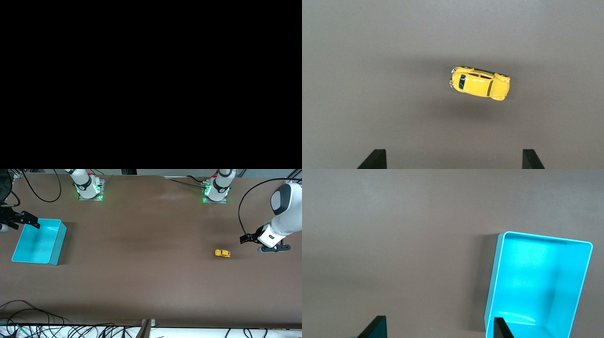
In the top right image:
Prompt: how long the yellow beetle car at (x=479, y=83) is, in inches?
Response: 4.2in

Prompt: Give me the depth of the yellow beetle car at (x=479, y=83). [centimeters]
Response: 39.7cm

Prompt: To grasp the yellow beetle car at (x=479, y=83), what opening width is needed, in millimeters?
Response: 45mm

